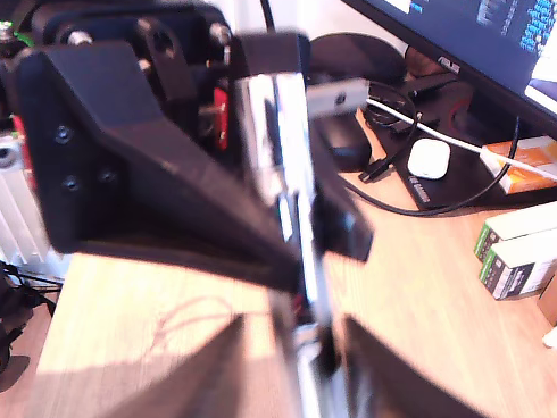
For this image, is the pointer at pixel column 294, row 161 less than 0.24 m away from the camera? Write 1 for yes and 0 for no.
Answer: 1
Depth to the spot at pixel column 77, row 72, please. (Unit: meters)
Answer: 0.131 m
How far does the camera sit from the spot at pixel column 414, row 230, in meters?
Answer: 0.586 m
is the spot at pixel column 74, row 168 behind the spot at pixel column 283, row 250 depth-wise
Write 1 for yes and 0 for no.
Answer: 1
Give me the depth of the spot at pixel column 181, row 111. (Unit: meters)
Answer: 0.164 m
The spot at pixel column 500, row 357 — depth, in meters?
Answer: 0.469 m
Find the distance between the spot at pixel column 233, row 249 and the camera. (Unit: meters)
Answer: 0.126 m
